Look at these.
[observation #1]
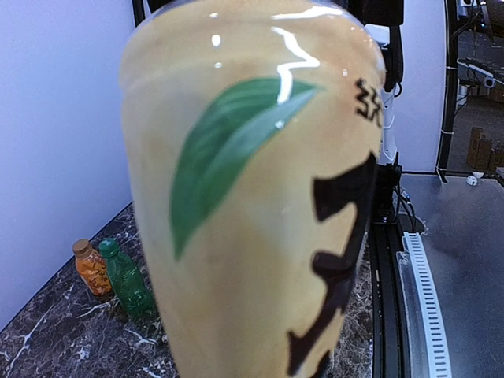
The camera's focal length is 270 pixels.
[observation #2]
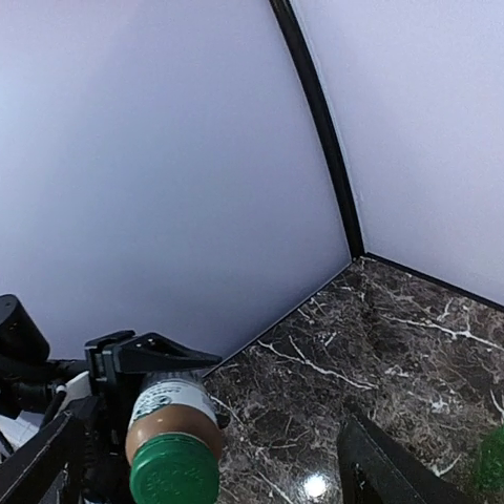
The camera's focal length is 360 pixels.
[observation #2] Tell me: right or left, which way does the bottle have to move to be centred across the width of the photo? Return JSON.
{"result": "right"}
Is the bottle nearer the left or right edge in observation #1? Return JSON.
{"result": "left"}
